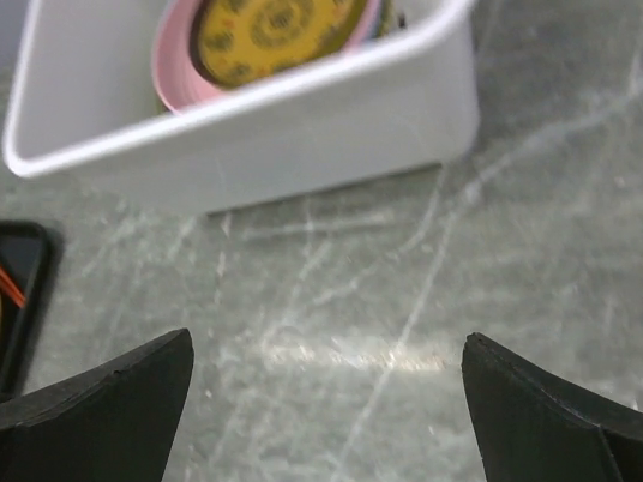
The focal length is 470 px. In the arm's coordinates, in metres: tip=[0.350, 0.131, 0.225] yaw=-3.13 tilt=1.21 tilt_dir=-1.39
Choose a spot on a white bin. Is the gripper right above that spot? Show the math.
White bin: pixel (388, 108)
Spot straight below the gripper: (462, 390)
Error right in the image ~ -0.008 m
Error up in the image ~ 0.157 m
Image right, in the arm's axes = (cos(yaw), sin(yaw)) = (cos(-3.13), sin(-3.13)) = (-1.000, -0.012)
Image up, in the arm's axes = (-sin(yaw), cos(yaw)) = (0.012, -1.000)
Move = error right * image right + error up * image up = -0.008 * (-1.000, -0.012) + 0.157 * (0.012, -1.000) = (0.010, -0.157) m
New position = tip + move = (0.350, 0.131) + (0.010, -0.157) = (0.360, -0.026) m
Distance to move = sqrt(0.010**2 + (-0.157)**2) = 0.157 m
Lined up (within 0.02 m)? 0.157 >= 0.02, so no
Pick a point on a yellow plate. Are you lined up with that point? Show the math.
Yellow plate: pixel (244, 41)
Spot straight below the gripper: (462, 390)
Error right in the image ~ -0.131 m
Error up in the image ~ 0.270 m
Image right, in the arm's axes = (cos(yaw), sin(yaw)) = (cos(-3.13), sin(-3.13)) = (-1.000, -0.012)
Image up, in the arm's axes = (-sin(yaw), cos(yaw)) = (0.012, -1.000)
Move = error right * image right + error up * image up = -0.131 * (-1.000, -0.012) + 0.270 * (0.012, -1.000) = (0.134, -0.268) m
New position = tip + move = (0.350, 0.131) + (0.134, -0.268) = (0.484, -0.137) m
Distance to move = sqrt(0.134**2 + (-0.268)**2) = 0.300 m
Lined up (within 0.02 m)? 0.300 >= 0.02, so no
